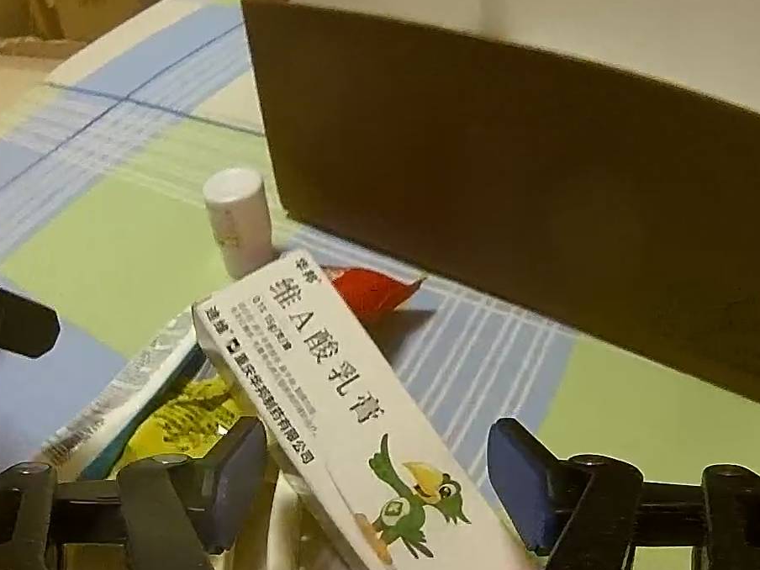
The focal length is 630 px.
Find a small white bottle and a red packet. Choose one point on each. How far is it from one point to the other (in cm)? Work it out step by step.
Small white bottle: at (234, 194), depth: about 26.5 cm
Red packet: at (370, 292), depth: about 24.5 cm
Gap across the image: about 7.2 cm
Depth gap = 26.5 - 24.5 = 2.0 cm
Distance = sqrt(gap across the image^2 + depth gap^2) = sqrt(7.2^2 + 2.0^2) = 7.5 cm
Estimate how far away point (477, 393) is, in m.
0.240
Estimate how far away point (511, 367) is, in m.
0.248
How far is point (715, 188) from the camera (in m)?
0.179
